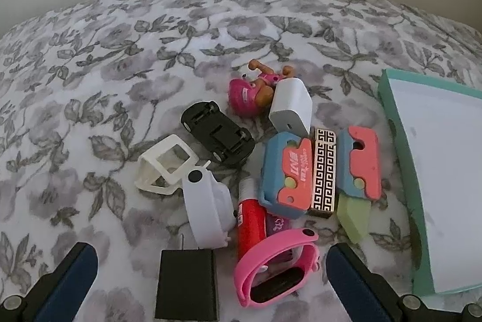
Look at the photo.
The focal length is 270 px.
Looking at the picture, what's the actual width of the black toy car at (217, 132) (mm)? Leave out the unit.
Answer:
35
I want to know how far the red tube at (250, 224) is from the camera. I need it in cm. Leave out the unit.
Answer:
18.4
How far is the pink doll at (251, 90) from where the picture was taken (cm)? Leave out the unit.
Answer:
22.9
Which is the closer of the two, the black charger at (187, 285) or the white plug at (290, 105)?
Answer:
black charger
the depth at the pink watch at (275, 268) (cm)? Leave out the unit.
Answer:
18.6
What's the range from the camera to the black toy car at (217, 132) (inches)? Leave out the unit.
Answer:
8.7
